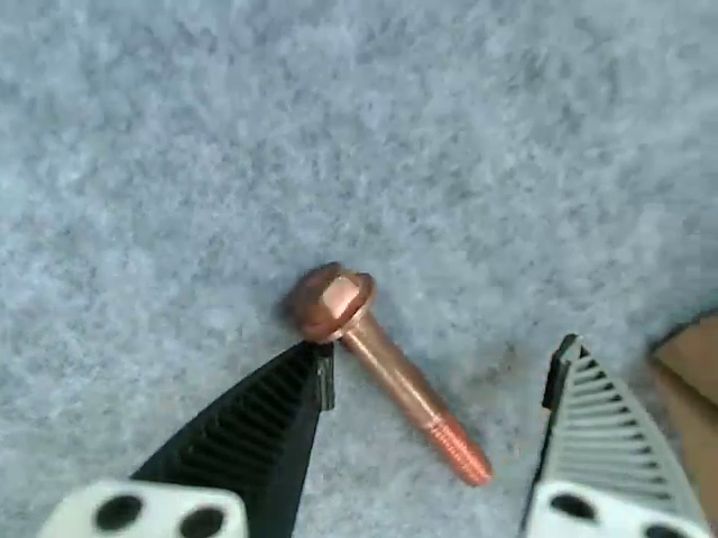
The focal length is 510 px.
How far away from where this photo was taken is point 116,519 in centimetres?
7.3

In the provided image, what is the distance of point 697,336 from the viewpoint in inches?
4.71

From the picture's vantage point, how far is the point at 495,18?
9.8 cm

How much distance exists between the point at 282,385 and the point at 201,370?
2.4 centimetres

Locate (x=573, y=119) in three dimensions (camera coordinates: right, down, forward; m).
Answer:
(0.046, -0.030, 0.106)

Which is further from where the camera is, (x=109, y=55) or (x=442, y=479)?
(x=442, y=479)

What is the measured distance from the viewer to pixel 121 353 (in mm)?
114

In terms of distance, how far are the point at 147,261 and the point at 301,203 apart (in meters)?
0.04

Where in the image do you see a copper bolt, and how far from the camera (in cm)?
[381,363], 11.4 cm

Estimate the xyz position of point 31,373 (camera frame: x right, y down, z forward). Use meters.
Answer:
(-0.071, 0.025, 0.113)

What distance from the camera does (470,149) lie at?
0.346ft

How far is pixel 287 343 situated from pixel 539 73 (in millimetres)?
78

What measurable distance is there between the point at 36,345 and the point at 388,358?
77mm

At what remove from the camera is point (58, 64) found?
0.09m

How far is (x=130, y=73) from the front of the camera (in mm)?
94

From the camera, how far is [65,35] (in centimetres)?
9.0

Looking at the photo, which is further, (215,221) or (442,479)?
(442,479)
